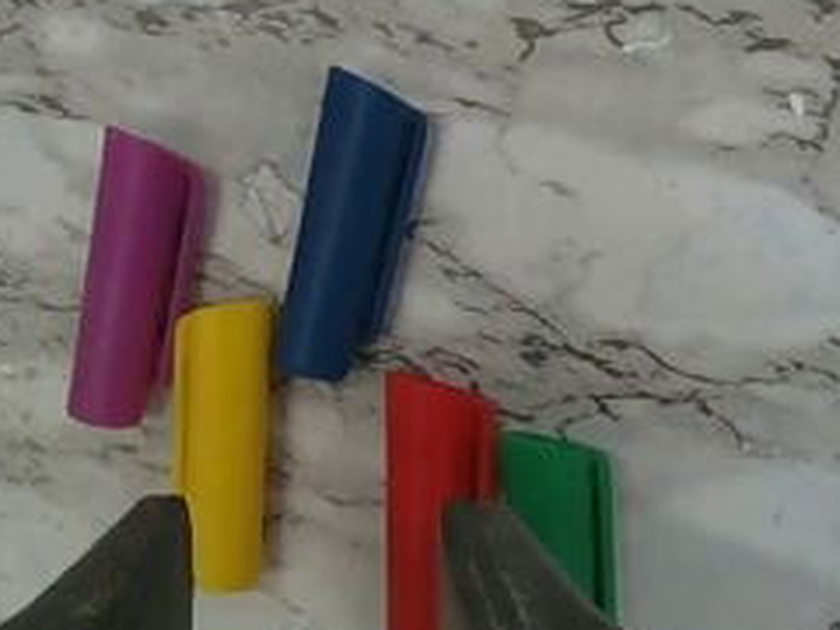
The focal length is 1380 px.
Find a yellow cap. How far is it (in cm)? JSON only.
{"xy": [218, 337], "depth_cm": 19.0}
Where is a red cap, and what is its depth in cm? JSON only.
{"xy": [435, 425], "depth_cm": 18.6}
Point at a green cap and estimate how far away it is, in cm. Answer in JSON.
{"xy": [561, 495], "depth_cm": 18.4}
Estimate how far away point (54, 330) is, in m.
0.21
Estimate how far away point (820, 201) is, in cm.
18.1
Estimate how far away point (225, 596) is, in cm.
20.5
